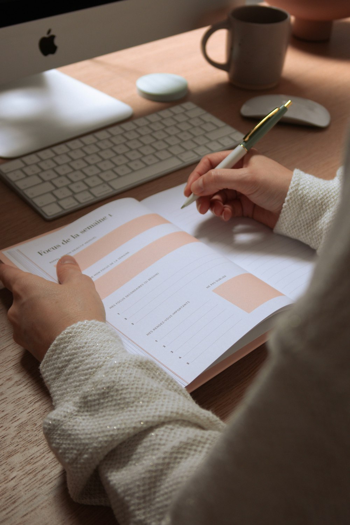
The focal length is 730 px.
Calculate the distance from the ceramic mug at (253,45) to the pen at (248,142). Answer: 21.9 centimetres
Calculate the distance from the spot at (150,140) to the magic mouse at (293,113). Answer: 16.9 centimetres
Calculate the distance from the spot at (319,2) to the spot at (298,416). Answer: 72.9 centimetres
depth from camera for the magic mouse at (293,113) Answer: 81.8 centimetres
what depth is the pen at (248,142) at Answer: 69.9 centimetres
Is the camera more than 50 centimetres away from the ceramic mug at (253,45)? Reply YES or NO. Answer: YES
